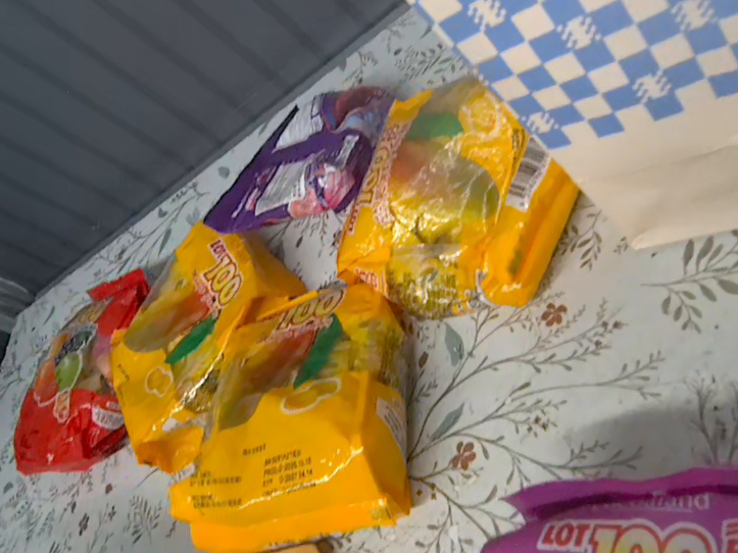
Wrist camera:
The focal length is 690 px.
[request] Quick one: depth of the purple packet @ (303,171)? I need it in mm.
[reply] Somewhere near 515 millimetres.
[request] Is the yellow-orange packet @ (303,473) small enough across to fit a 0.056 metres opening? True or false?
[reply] False
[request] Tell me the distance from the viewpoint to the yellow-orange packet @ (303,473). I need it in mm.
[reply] That's 362 millimetres.
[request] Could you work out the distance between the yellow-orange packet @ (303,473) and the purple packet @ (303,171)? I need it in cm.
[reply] Around 22.7 centimetres.
